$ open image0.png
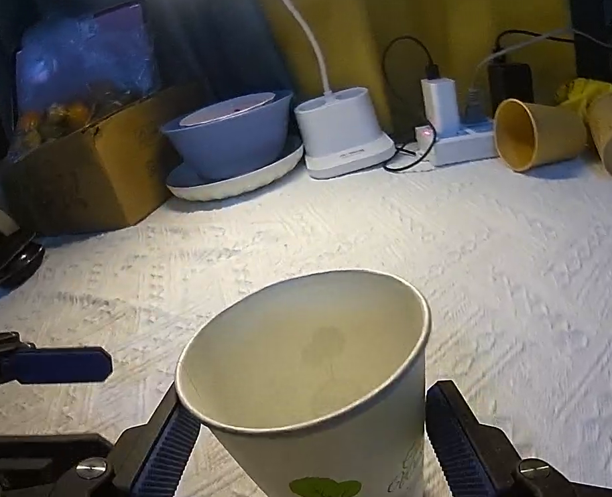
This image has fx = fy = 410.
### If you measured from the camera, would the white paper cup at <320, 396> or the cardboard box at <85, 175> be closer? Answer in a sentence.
Looking at the white paper cup at <320, 396> and the cardboard box at <85, 175>, what sits nearer the lens is the white paper cup.

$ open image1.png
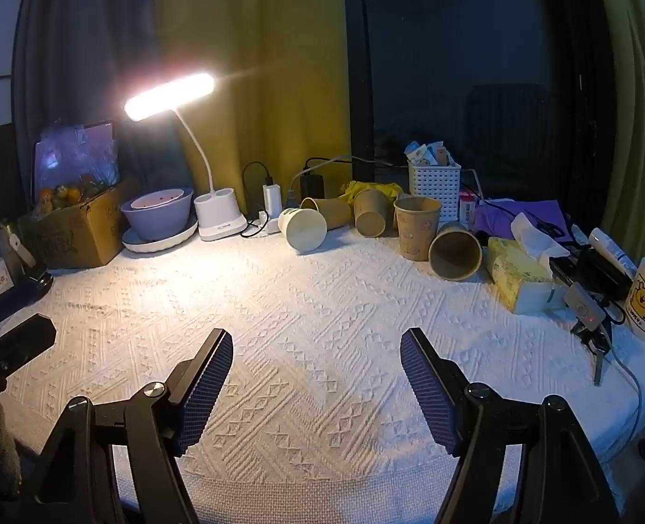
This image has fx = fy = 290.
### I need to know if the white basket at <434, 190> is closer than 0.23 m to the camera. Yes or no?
No

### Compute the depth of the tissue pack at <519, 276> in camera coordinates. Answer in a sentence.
Relative to the camera, the tissue pack at <519, 276> sits at a depth of 0.306 m.

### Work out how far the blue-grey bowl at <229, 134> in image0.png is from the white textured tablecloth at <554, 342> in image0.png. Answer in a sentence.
The distance separating the blue-grey bowl at <229, 134> in image0.png and the white textured tablecloth at <554, 342> in image0.png is roughly 0.398 m.

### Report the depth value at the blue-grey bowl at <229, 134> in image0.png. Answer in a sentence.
From where the picture was taken, the blue-grey bowl at <229, 134> in image0.png is about 0.463 m away.

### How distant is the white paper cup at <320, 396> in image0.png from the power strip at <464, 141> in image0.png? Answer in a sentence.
Measured in 3D, the distance from the power strip at <464, 141> in image0.png to the white paper cup at <320, 396> in image0.png is 0.371 m.

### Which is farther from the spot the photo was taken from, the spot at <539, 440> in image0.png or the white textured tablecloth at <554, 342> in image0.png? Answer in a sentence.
Out of the spot at <539, 440> in image0.png and the white textured tablecloth at <554, 342> in image0.png, the one further from the camera is the white textured tablecloth at <554, 342> in image0.png.

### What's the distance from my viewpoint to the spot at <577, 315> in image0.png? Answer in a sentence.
The photo places the spot at <577, 315> in image0.png at a depth of 0.202 m.

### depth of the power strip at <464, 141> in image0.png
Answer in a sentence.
The power strip at <464, 141> in image0.png lies at roughly 0.422 m from the camera.

